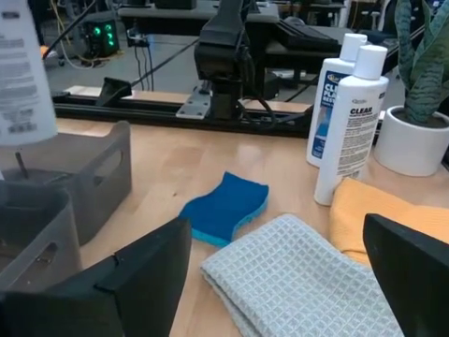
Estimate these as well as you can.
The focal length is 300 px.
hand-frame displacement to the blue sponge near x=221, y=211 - left 4 centimeters, then down 10 centimeters, then forward 20 centimeters
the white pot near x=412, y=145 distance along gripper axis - 31 centimeters
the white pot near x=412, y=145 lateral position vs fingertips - right 22 centimeters
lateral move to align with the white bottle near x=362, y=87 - right 10 centimeters
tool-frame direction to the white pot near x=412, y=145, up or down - down
